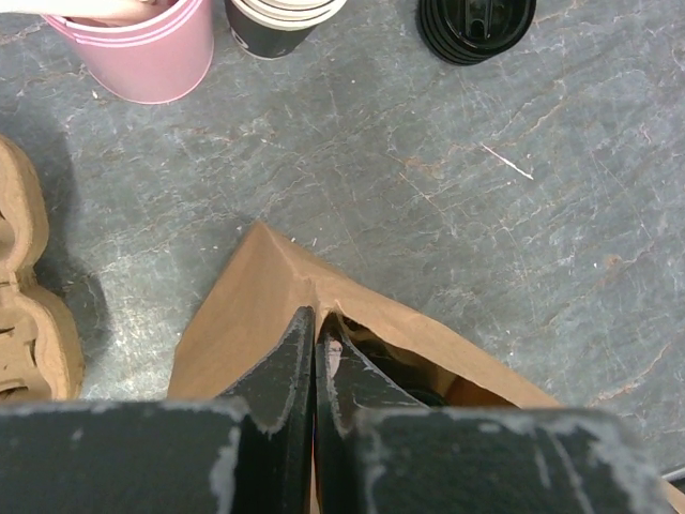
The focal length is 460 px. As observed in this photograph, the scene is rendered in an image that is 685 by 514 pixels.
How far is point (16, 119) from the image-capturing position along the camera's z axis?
346 mm

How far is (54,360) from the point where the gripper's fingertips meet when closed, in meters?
0.241

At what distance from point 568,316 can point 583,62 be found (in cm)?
26.3

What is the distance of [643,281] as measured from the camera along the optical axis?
20.78 inches

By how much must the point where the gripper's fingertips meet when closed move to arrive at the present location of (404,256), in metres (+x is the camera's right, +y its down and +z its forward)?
(0.067, -0.020, 0.296)

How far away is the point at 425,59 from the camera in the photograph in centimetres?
43.3

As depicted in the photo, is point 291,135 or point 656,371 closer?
point 291,135

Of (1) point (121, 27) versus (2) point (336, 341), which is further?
(1) point (121, 27)

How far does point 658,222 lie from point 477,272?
22.9 cm

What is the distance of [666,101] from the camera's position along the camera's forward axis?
0.513 meters

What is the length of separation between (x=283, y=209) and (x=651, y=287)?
1.391ft

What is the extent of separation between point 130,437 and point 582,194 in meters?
0.539

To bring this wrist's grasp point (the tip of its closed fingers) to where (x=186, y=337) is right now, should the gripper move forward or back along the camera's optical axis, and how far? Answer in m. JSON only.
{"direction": "forward", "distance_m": 0.219}

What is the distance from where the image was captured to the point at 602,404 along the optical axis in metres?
0.528

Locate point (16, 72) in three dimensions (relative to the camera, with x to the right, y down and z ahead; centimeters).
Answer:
(-25.2, -14.3, 34.3)

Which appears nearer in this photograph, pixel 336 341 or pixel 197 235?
pixel 336 341

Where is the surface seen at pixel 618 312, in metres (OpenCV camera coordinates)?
(0.303, 0.061, 0.522)

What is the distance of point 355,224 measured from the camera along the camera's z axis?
16.89 inches

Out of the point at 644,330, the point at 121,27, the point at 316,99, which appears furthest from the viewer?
the point at 644,330

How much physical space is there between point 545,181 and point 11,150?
1.518 feet

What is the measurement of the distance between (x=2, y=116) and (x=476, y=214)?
0.418 meters

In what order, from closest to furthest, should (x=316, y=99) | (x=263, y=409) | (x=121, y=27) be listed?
(x=263, y=409)
(x=121, y=27)
(x=316, y=99)

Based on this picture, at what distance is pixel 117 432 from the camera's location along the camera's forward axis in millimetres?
32

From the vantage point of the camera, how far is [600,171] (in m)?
0.498

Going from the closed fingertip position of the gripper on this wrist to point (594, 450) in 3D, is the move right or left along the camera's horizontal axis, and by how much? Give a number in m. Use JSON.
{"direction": "right", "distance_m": 0.026}

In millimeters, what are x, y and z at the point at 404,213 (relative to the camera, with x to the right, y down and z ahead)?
(57, -41, 441)

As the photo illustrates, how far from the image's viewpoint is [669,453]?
56.3cm
